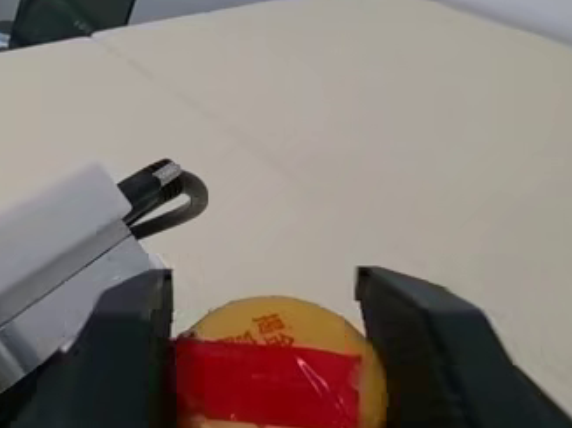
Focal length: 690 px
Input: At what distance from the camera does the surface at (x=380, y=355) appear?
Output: 9 centimetres
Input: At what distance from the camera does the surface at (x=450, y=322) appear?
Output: 8 centimetres
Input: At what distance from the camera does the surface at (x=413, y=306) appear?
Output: 8 centimetres
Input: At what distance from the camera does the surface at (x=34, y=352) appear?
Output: 12 centimetres
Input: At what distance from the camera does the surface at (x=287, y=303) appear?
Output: 10 centimetres
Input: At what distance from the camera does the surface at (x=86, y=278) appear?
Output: 12 centimetres
